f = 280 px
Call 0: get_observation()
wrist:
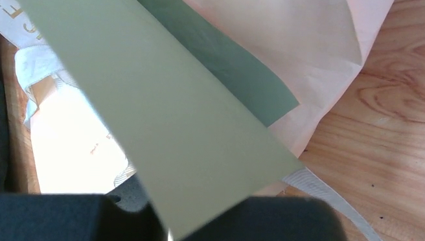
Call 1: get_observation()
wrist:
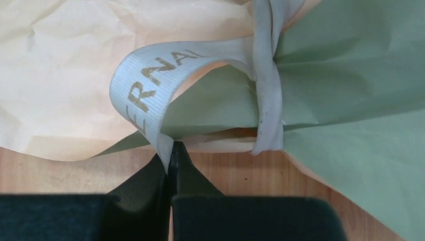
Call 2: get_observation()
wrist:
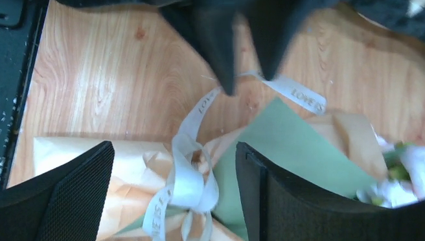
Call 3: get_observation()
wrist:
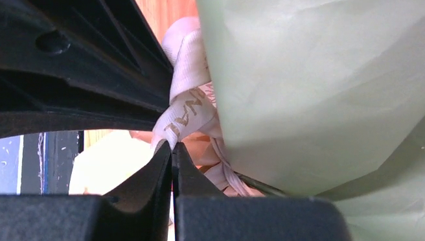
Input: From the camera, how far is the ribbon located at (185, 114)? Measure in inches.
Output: 5.0 inches
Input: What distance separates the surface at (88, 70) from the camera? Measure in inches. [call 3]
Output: 3.8 inches
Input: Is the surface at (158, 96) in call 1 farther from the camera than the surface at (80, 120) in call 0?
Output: no
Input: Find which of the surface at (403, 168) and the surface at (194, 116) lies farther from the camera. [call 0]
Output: the surface at (403, 168)
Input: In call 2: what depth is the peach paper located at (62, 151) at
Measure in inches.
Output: 10.4 inches
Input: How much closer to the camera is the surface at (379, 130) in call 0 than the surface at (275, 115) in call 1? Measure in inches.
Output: 1.1 inches
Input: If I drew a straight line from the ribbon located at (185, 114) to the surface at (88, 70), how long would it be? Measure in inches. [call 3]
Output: 1.9 inches
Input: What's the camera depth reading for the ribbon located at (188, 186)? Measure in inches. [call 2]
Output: 9.2 inches
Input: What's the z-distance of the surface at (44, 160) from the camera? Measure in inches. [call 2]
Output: 10.3 inches
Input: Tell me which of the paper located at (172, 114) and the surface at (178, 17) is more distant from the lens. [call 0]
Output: the surface at (178, 17)
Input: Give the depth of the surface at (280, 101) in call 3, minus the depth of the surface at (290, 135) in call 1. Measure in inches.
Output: -2.3 inches
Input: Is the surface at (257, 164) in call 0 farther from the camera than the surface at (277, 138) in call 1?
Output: no
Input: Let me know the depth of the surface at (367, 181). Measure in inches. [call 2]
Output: 8.8 inches
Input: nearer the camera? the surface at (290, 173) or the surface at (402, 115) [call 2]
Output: the surface at (290, 173)
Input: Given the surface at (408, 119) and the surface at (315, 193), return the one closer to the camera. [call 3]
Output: the surface at (408, 119)
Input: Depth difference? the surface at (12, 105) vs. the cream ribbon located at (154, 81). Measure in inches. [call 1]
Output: 2.0 inches
